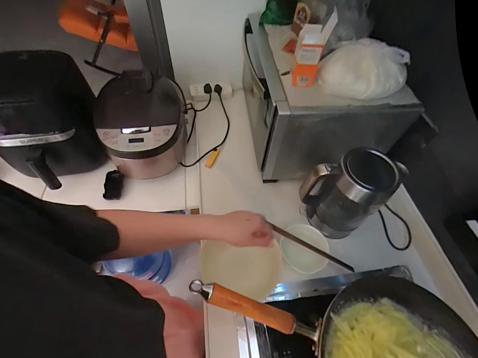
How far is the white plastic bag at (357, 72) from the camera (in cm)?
51.9
